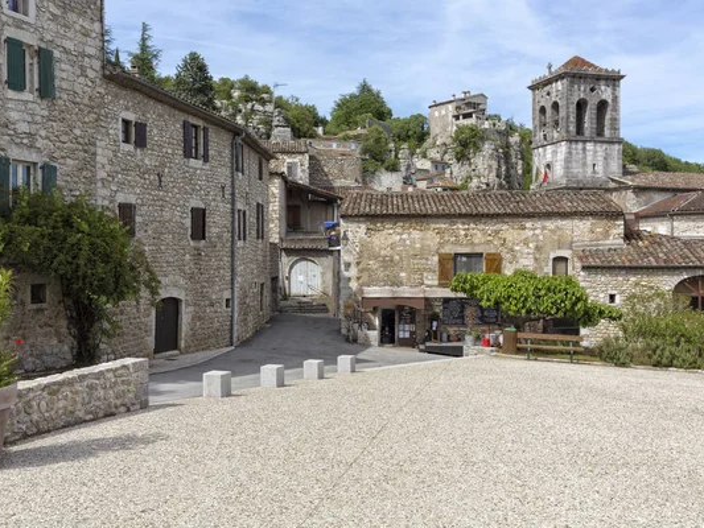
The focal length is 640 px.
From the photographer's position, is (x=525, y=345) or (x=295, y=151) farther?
(x=295, y=151)

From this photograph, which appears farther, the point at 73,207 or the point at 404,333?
the point at 404,333

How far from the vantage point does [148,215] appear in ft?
59.2

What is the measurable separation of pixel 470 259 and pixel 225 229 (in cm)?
948

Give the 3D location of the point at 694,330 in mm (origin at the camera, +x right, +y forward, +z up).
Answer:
(9514, 18009, -1856)

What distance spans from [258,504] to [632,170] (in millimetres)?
58899

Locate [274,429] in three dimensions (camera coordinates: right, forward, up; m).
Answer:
(-1.12, 9.20, -2.38)

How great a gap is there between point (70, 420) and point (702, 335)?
16.3 metres

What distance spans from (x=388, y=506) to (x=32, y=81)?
12575 millimetres

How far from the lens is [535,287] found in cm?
1993

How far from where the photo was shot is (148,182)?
18085 millimetres

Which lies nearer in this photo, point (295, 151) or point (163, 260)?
point (163, 260)

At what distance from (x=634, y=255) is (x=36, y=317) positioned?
18.9m

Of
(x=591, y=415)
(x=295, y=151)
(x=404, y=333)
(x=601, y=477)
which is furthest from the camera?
(x=295, y=151)

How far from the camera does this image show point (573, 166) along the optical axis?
54359 millimetres

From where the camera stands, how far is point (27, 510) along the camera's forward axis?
584 cm

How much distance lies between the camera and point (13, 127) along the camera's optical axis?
1362cm

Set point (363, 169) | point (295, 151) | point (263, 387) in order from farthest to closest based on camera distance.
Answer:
point (363, 169)
point (295, 151)
point (263, 387)

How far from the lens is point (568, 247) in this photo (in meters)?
25.1

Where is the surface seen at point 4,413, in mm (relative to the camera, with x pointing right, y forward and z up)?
(-3716, 6810, -1604)

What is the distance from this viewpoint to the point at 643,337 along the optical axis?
19.0 m

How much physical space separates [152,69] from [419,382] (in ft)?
151

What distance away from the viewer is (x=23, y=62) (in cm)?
1376
